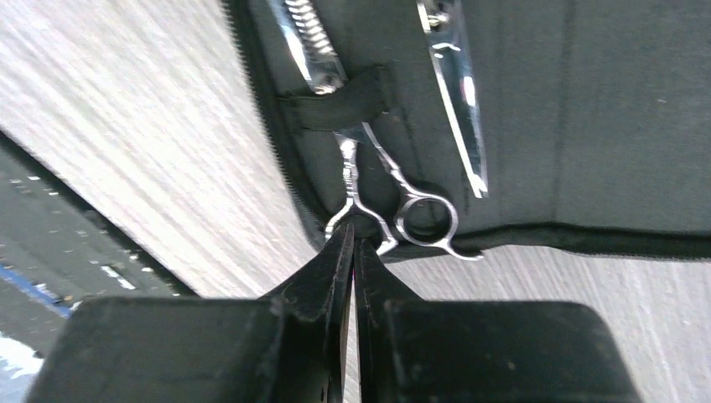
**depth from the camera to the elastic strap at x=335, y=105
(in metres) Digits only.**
0.127

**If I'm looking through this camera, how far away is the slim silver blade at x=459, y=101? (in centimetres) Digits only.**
12.9

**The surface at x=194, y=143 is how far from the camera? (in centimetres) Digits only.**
14.5

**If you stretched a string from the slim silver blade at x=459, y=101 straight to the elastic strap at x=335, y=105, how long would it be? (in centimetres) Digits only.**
4.4

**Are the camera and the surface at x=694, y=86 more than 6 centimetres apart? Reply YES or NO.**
YES

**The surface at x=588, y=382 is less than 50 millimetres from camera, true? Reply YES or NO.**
YES

